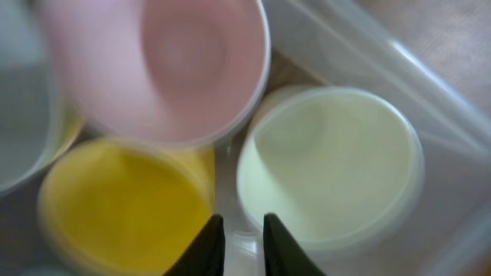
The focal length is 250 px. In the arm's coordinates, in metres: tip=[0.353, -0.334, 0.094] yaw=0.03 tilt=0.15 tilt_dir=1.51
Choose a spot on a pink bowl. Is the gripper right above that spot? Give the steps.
Pink bowl: at (163, 60)
Spot straight below the gripper: (244, 142)
Error right in the picture ~ -0.055 m
Error up in the picture ~ 0.060 m
Picture right, in the arm's axes = (cos(yaw), sin(yaw)) = (cos(0.03), sin(0.03)) = (1.000, 0.030)
Picture up, in the arm's axes = (-sin(yaw), cos(yaw)) = (-0.030, 1.000)
Move = error right * picture right + error up * picture up = -0.055 * (1.000, 0.030) + 0.060 * (-0.030, 1.000) = (-0.057, 0.058) m
New position = tip + move = (0.353, -0.334) + (-0.057, 0.058) = (0.296, -0.276) m
Distance to move = sqrt((-0.057)**2 + 0.058**2) = 0.081 m
Lined up (within 0.02 m)? 0.081 >= 0.02, so no
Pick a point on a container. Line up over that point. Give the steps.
Container: at (330, 171)
Spot straight below the gripper: (244, 142)
Error right in the picture ~ 0.064 m
Error up in the picture ~ -0.017 m
Picture right, in the arm's axes = (cos(yaw), sin(yaw)) = (cos(0.03), sin(0.03)) = (1.000, 0.030)
Picture up, in the arm's axes = (-sin(yaw), cos(yaw)) = (-0.030, 1.000)
Move = error right * picture right + error up * picture up = 0.064 * (1.000, 0.030) + (-0.017) * (-0.030, 1.000) = (0.065, -0.015) m
New position = tip + move = (0.353, -0.334) + (0.065, -0.015) = (0.418, -0.349) m
Distance to move = sqrt(0.065**2 + (-0.015)**2) = 0.067 m
Lined up to begin with (within 0.02 m)? 0.067 >= 0.02, so no
